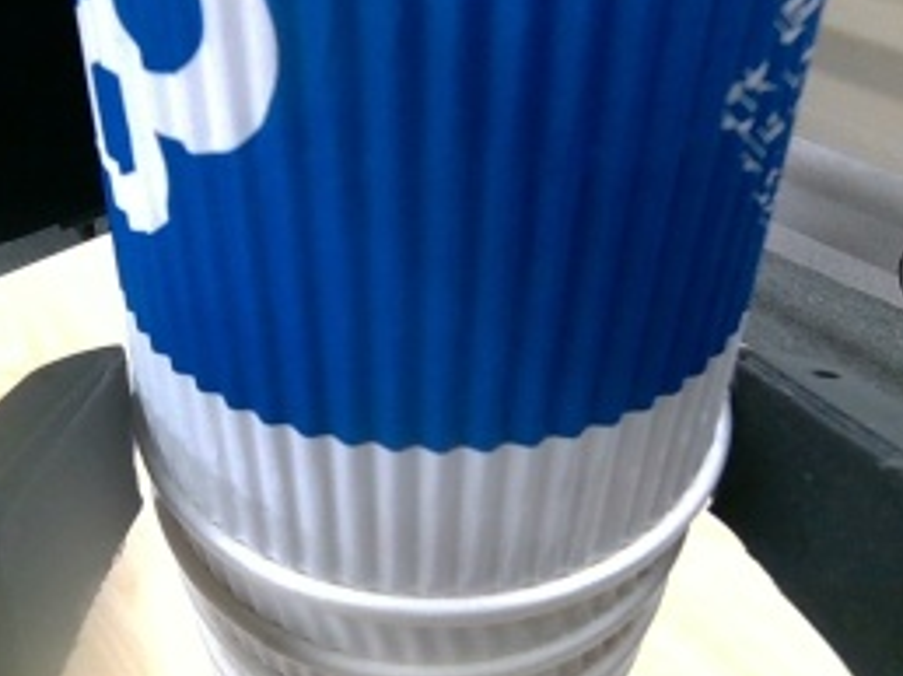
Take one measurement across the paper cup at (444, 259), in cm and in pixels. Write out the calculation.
Actual size ≈ 5.0 cm
Edge pixels: (120, 259), (754, 259)
Apparent size = 754 - 120 = 634 px
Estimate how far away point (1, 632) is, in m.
0.065
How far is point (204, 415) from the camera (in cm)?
6.4
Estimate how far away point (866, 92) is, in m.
1.339
